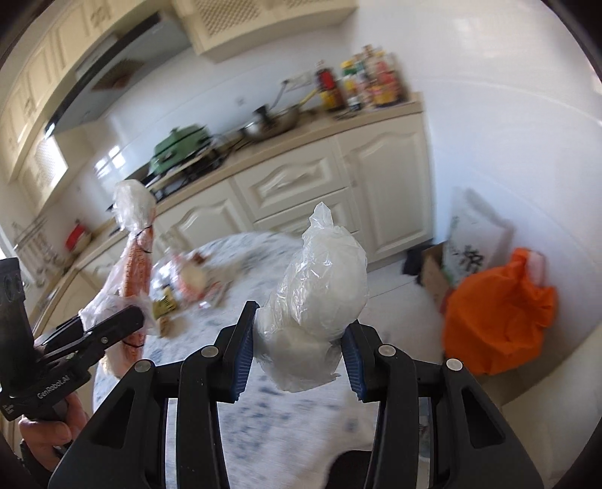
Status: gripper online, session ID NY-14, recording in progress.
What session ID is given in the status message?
The session ID is NY-14.
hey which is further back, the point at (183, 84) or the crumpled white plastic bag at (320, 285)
The point at (183, 84)
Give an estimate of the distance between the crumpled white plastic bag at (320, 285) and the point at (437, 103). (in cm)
90.0 cm
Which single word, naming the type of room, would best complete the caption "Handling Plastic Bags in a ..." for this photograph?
Kitchen
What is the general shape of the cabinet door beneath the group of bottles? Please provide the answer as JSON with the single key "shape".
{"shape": "rectangular"}
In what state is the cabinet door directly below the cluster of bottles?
Fully shut
